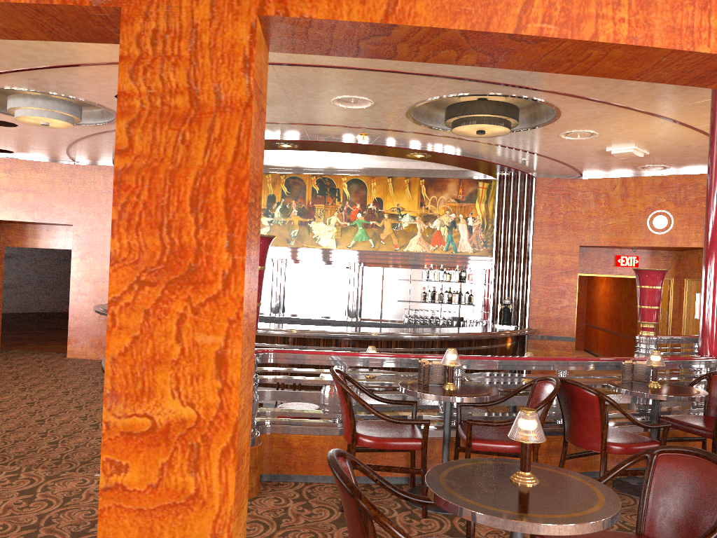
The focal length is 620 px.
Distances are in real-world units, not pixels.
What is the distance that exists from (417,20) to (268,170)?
32.3 ft

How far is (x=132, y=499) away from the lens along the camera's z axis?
156cm

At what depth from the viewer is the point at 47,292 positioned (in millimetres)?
21381

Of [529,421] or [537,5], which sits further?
[529,421]

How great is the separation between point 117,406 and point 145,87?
0.80m

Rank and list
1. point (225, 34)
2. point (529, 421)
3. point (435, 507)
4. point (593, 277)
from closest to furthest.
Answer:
point (225, 34) → point (529, 421) → point (435, 507) → point (593, 277)

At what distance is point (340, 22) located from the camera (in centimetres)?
158

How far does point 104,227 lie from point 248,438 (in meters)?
10.6

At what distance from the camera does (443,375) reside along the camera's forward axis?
399 cm

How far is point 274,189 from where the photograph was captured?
36.9ft

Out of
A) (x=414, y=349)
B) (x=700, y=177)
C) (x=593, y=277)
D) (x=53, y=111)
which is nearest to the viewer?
(x=53, y=111)

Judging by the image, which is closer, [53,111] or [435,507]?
[435,507]

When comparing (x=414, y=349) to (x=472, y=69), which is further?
(x=414, y=349)

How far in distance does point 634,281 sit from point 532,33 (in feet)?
41.2

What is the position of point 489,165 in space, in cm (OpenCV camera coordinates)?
(199, -170, 942)

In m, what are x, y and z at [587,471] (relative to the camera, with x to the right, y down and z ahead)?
(1.67, 1.42, 4.54)

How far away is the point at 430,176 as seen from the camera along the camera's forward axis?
10834 millimetres

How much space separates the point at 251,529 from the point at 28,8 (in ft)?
8.94

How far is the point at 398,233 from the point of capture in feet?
36.0

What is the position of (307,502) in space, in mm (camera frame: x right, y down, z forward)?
(-315, 1375, 3797)

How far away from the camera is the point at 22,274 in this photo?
20.7m

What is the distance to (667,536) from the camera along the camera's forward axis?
2341 millimetres

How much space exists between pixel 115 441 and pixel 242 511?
0.41 meters
